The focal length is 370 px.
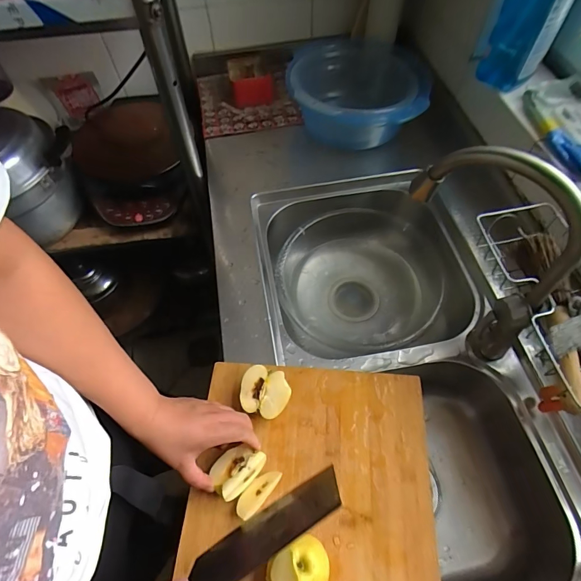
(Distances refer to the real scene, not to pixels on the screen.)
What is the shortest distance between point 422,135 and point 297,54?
0.328m

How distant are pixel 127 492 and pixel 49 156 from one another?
24.33 inches

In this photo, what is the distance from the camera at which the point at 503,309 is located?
45.3 cm

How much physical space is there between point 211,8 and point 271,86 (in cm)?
26.2

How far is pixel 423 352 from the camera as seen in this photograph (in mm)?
589

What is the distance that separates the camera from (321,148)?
2.491 feet

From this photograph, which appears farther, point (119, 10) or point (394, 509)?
point (119, 10)

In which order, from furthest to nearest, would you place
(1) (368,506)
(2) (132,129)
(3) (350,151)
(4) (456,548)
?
(2) (132,129) → (3) (350,151) → (4) (456,548) → (1) (368,506)

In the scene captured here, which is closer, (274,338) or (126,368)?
(126,368)

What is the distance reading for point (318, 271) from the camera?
81.6 centimetres

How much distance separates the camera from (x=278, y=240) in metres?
0.772

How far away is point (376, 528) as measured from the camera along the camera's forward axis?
430 mm

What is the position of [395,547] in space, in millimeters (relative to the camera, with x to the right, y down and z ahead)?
(118, 290, 419)

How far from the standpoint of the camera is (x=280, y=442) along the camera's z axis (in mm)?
491

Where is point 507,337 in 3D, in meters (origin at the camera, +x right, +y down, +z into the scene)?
(0.304, 0.066, 0.520)

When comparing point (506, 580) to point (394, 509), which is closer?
point (394, 509)

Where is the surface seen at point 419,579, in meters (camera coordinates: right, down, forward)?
(0.140, 0.314, 0.404)

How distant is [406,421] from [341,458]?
0.099m

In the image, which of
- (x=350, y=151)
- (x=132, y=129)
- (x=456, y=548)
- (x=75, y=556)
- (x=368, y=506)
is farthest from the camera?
(x=132, y=129)

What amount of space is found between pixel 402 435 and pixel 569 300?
0.852 ft

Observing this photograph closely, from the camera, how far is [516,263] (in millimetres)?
522

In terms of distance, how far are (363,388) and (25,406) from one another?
404 millimetres

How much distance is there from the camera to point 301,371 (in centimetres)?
53.7
